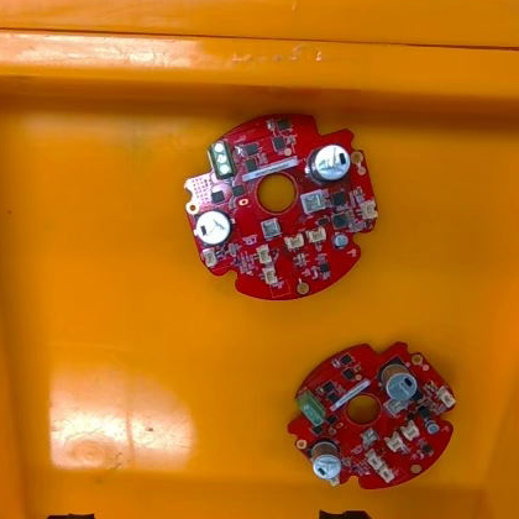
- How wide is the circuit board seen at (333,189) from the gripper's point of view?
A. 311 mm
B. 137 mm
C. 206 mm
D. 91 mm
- D
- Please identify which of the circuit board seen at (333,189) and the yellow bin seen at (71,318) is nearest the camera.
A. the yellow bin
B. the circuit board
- B
